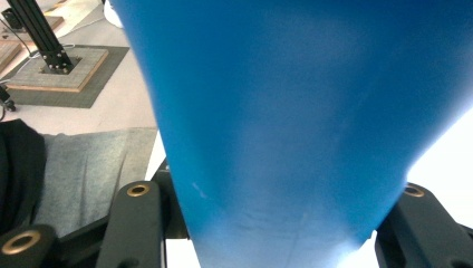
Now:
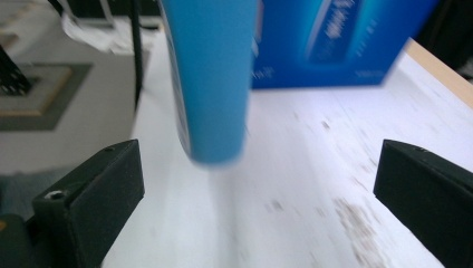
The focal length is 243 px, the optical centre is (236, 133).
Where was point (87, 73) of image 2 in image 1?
[124, 56]
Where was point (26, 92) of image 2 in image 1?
[68, 70]
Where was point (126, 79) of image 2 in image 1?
hidden
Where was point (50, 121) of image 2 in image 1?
[87, 99]
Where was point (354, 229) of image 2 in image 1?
hidden
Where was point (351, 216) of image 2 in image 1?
hidden
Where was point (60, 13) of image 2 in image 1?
[103, 1]
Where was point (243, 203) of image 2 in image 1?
hidden
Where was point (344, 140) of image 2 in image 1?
hidden
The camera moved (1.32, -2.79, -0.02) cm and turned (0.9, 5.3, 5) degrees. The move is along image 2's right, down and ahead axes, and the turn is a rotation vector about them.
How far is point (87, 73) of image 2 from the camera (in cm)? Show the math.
In image 1: (124, 56)
Lens distortion: small
With the camera's turn undone = (124, 56) rotated by (-0.9, -5.3, -5) degrees = (90, 68)
Disparity in y = 68 - 73 = -5 px, too small to triangulate
Depth ~ 145.1 cm
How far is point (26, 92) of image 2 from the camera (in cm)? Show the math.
In image 1: (68, 70)
Lens distortion: small
With the camera's turn undone = (68, 70) rotated by (-0.9, -5.3, -5) degrees = (28, 86)
Disparity in y = 86 - 92 = -6 px, too small to triangulate
Depth ~ 127.4 cm
